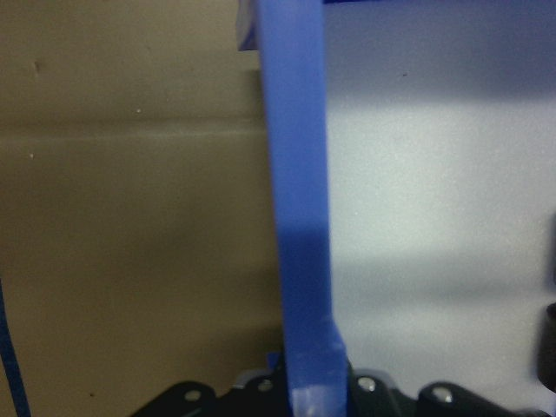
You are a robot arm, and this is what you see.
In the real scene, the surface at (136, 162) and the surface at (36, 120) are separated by 0.063 metres, point to point.
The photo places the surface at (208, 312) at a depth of 0.268 metres.
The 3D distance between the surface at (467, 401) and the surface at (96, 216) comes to 0.226 metres.
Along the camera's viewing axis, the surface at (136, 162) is 0.248 metres out.
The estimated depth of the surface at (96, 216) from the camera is 0.252 metres.
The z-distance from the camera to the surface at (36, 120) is 0.238 metres.
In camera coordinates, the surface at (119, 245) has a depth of 0.260 metres.
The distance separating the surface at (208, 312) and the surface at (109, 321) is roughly 0.067 metres.
